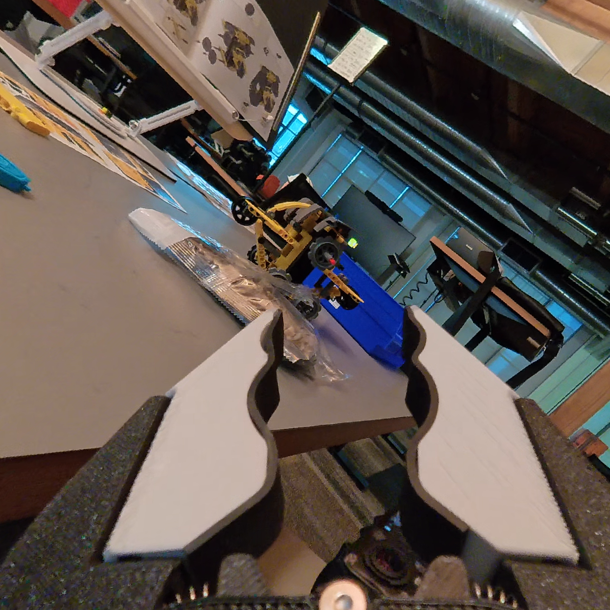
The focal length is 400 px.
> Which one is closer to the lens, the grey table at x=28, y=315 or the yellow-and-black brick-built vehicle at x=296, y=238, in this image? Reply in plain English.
the grey table
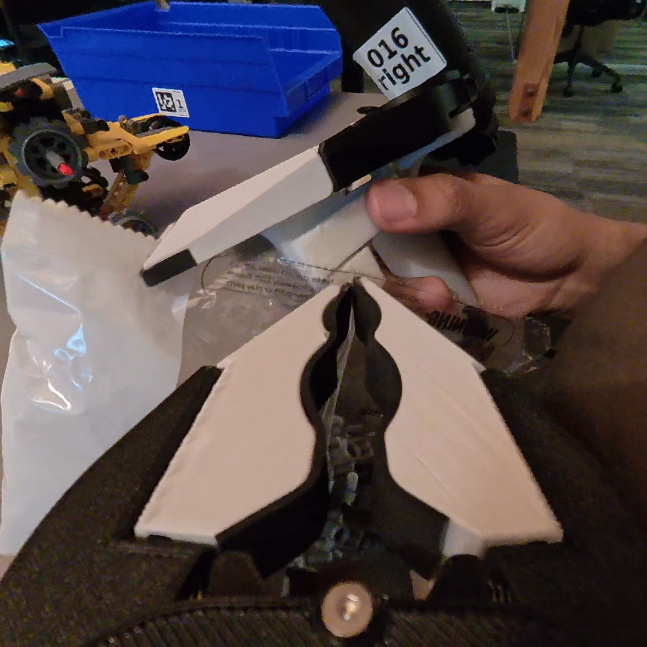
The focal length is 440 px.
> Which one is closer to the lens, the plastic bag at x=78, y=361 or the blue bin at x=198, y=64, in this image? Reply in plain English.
the plastic bag
